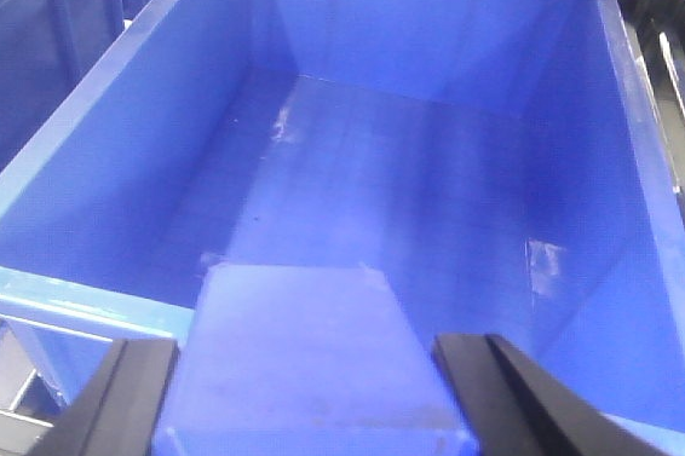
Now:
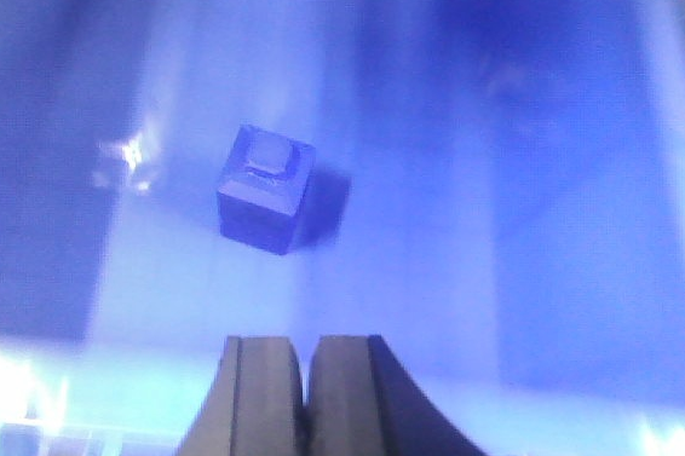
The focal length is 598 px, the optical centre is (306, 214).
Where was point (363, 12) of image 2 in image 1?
[429, 162]
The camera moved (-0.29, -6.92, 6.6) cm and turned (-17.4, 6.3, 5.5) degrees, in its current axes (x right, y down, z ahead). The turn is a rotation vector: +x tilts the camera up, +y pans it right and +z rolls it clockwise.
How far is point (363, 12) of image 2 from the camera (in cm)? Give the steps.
In image 1: (429, 162)
Lens distortion: small
Corrected for the turn = (429, 162) rotated by (17.4, -6.3, -5.5) degrees = (353, -39)
Parallax in y = -39 - 12 = -51 px
Pixels from centre = -39 - 214 = -253 px
Depth = (focal length · move down - pixels from centre · move ahead) / parallax = (598 · (-6.92) - (-253) · 6.6) / (-51) = (-4138.16 - (-1669.8)) / (-51) = -2468.36 / (-51) = 48.4 cm
